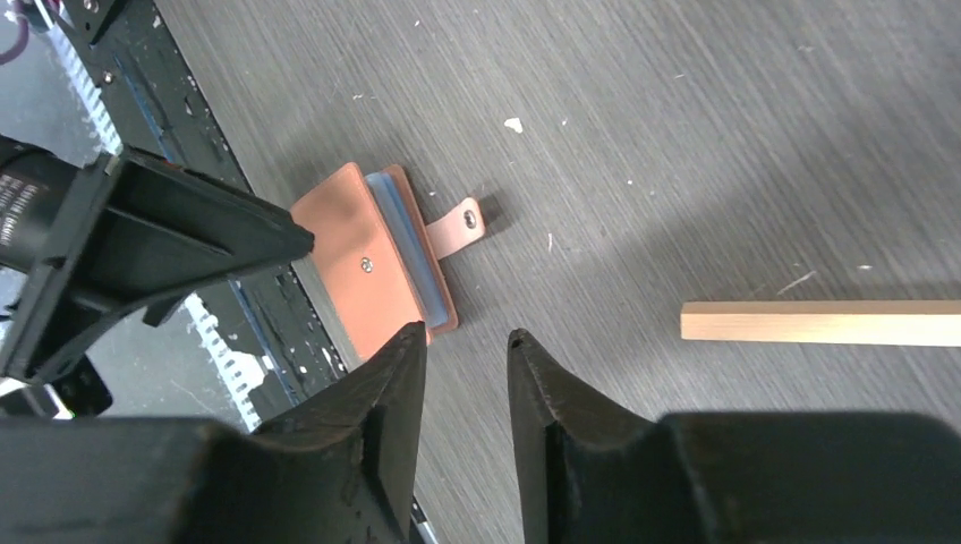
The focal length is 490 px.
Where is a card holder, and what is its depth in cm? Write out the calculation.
Position in the image: (379, 249)
Opposite edges: (369, 175), (441, 332)
Size in pixels = √((441 − 369)² + (332 − 175)²) = 173 px
Actual size ≈ 10.1 cm
Depth = focal length × actual size ÷ size in pixels = 490 × 10.1 ÷ 173 = 28.6 cm
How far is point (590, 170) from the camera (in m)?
0.245
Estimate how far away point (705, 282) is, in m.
0.230
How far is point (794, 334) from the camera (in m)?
0.198
